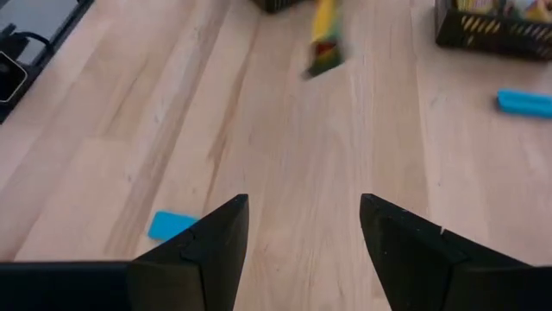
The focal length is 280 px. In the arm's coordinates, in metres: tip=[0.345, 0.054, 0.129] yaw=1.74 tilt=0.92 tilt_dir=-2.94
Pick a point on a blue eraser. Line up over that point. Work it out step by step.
Blue eraser: pixel (520, 103)
Where the gripper would land: (297, 268)
Offset right in the picture: about 0.226 m
Offset up in the picture: about 0.151 m
Picture right, in the arm's axes = (cos(yaw), sin(yaw)) = (cos(1.74), sin(1.74)) = (-0.168, 0.986)
Picture up, in the arm's axes = (-sin(yaw), cos(yaw)) = (-0.986, -0.168)
Move = offset right * picture right + offset up * picture up = 0.226 * (-0.168, 0.986) + 0.151 * (-0.986, -0.168) = (-0.187, 0.197) m
New position = tip + move = (0.345, 0.054) + (-0.187, 0.197) = (0.158, 0.251) m
Length of the move = sqrt((-0.187)^2 + 0.197^2) = 0.272 m
Lined up already (within 0.02 m)? 0.272 >= 0.02, so no
